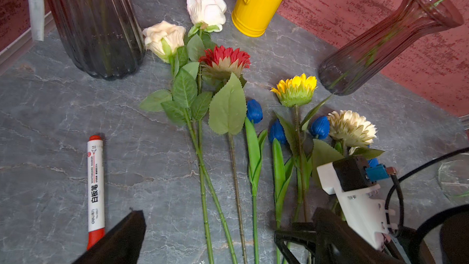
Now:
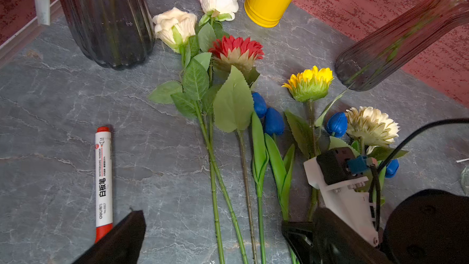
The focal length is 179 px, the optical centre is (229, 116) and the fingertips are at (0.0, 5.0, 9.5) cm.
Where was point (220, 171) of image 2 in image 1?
[209, 175]
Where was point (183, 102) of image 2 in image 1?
[173, 110]
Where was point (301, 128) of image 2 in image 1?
[290, 132]
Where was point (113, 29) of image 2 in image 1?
[104, 42]
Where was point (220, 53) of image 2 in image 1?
[211, 61]
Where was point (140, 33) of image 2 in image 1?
[130, 45]
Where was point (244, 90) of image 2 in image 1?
[239, 96]
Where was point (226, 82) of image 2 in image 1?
[223, 89]
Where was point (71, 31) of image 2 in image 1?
[64, 44]
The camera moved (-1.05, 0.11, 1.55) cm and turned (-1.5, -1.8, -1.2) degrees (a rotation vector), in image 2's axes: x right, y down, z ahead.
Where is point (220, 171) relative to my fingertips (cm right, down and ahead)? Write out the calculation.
In image 1: (209, 175)
Lens distortion: small
With the camera's turn undone = (209, 175) rotated by (1.5, 1.8, 1.2) degrees = (214, 169)
Parallax in x = 214 - 220 = -6 px, too small to triangulate
Depth by eye: about 26.5 cm
Right of the camera: about -1.3 cm
Down from the camera: about 7.6 cm
Offset = (right, down, depth) - fingertips = (-1.3, 7.6, 26.5) - (0.0, 5.0, 9.5) = (-1.3, 2.6, 17.0) cm
Is that point where the fingertips would close? no
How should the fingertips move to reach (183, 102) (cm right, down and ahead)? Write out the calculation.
In image 1: (173, 110)
Lens distortion: small
With the camera's turn undone = (173, 110) rotated by (1.5, 1.8, 1.2) degrees = (179, 104)
Parallax in x = 179 - 183 = -4 px, too small to triangulate
Depth by eye: about 28.1 cm
Right of the camera = (x - centre x) * depth / focal length = (183 - 229) * 28.1 / 179 = -7.2 cm
Down from the camera = (y - centre y) * depth / focal length = (102 - 116) * 28.1 / 179 = -2.2 cm
Offset = (right, down, depth) - fingertips = (-7.2, -2.2, 28.1) - (0.0, 5.0, 9.5) = (-7.2, -7.2, 18.6) cm
Is that point where the fingertips would close? no
